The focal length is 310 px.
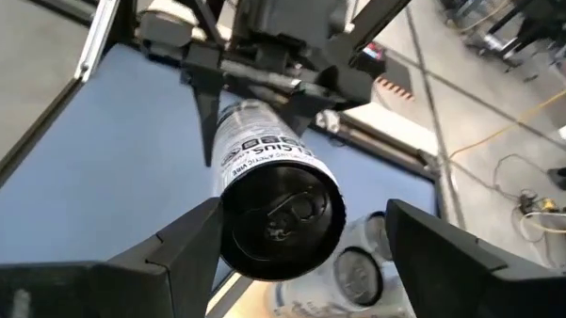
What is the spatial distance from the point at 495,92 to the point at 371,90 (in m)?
4.30

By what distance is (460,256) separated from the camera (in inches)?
2.79

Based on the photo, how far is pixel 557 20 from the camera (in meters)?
3.52

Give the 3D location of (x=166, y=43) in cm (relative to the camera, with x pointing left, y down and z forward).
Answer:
(8.3, -8.2, 21.5)

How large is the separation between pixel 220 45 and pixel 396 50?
3.26m

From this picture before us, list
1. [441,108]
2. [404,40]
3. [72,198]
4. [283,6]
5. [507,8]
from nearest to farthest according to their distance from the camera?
1. [283,6]
2. [72,198]
3. [441,108]
4. [404,40]
5. [507,8]

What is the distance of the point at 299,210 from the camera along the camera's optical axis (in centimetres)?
12.2

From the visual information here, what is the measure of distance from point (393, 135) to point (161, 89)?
53.3 centimetres

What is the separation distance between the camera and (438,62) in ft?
11.14

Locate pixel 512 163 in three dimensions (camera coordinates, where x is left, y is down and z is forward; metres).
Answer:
(-2.230, 0.041, 2.945)

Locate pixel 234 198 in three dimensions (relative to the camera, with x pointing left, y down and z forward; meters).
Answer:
(0.019, 0.015, 0.117)

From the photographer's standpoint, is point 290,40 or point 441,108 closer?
point 290,40

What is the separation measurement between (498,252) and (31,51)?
1.75 m

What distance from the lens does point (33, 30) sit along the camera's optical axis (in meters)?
1.35

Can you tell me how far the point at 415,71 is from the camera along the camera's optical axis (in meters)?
3.03

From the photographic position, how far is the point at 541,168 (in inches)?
123.48

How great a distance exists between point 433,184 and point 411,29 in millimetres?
3430

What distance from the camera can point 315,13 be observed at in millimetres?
200

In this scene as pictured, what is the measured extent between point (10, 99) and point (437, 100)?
3117mm

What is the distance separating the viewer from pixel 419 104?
2744mm

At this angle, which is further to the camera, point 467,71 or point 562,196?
point 467,71

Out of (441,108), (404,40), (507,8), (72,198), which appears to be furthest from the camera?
(507,8)

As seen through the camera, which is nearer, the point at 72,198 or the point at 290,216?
the point at 290,216
